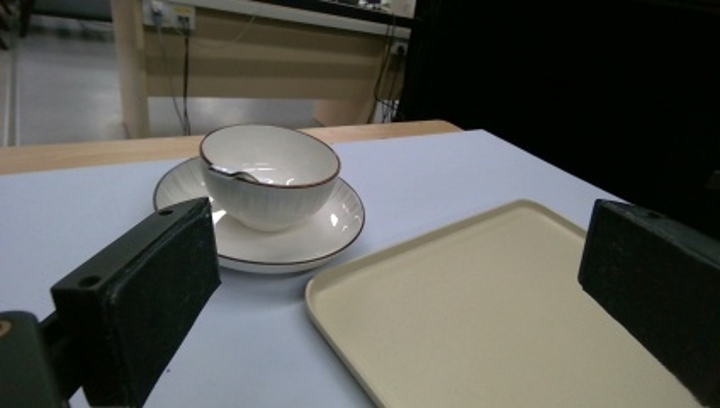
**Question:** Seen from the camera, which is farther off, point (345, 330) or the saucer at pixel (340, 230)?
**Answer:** The saucer at pixel (340, 230) sits farther back.

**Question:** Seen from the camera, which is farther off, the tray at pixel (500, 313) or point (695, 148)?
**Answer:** Point (695, 148) sits farther back.

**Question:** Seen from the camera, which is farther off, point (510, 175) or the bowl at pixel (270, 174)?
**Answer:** Point (510, 175) sits farther back.

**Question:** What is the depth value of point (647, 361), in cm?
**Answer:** It's about 30.9 centimeters away.

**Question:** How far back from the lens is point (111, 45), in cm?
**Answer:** Close to 289.2 centimeters.

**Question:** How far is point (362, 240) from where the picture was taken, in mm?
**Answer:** It's about 364 millimeters away.

